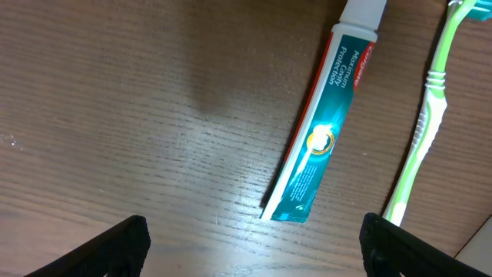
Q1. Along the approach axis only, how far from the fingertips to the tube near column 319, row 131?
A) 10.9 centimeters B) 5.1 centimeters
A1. B

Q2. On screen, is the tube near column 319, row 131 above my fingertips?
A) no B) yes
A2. B

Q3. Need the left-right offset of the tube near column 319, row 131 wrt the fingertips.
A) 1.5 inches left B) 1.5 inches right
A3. B

